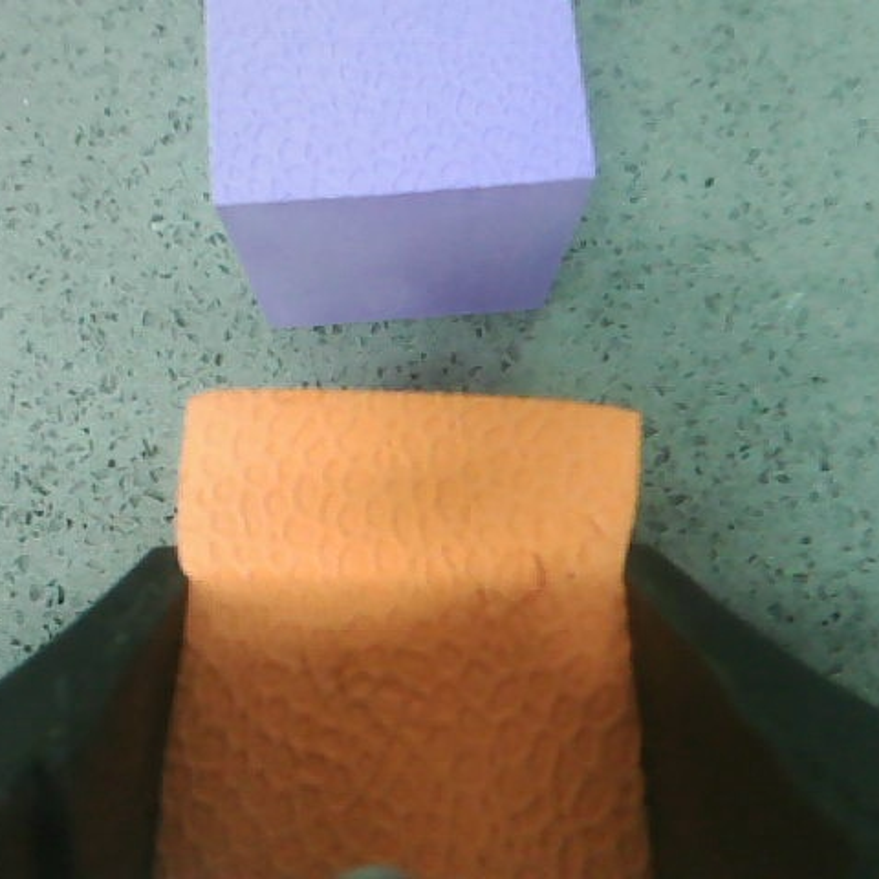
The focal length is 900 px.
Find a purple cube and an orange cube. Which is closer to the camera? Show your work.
Purple cube: at (387, 156), depth ≈ 14.1 cm
Orange cube: at (407, 550), depth ≈ 10.6 cm
Compare the depths: 10.6 < 14.1
Answer: orange cube
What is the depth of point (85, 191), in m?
0.207
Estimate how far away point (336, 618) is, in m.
0.104
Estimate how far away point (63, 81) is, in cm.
21.5
